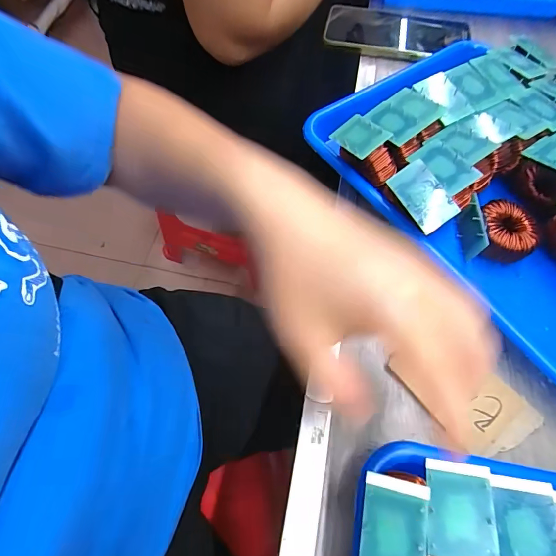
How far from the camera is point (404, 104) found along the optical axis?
31.0cm

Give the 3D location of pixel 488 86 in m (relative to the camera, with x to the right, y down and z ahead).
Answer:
(0.184, -0.167, 0.316)

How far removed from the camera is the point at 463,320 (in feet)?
0.526

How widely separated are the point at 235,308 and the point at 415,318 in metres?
0.270

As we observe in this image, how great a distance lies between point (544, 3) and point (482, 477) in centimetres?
53.3

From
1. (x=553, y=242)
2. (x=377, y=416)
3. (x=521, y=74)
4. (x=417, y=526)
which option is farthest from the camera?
(x=521, y=74)

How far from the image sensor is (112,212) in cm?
68.7

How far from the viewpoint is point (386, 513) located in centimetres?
17.8

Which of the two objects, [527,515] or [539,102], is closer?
[527,515]

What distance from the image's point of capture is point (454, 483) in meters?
0.187

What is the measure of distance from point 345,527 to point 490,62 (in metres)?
0.393

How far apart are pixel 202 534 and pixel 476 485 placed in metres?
0.316

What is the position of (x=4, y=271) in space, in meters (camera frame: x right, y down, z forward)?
(-0.127, -0.003, 0.169)

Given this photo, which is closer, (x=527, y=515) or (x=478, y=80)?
(x=527, y=515)

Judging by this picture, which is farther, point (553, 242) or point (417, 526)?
point (553, 242)

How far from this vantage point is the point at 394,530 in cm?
17.4

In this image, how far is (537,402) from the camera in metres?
0.252

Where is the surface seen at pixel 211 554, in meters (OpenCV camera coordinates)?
(-0.070, 0.295, 0.387)

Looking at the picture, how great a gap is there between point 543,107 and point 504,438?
0.874 feet

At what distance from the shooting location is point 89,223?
675 millimetres

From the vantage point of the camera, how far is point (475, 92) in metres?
0.314

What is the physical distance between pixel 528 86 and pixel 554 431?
0.282 m

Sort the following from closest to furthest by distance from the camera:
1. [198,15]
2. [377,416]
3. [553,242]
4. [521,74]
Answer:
[377,416]
[553,242]
[521,74]
[198,15]
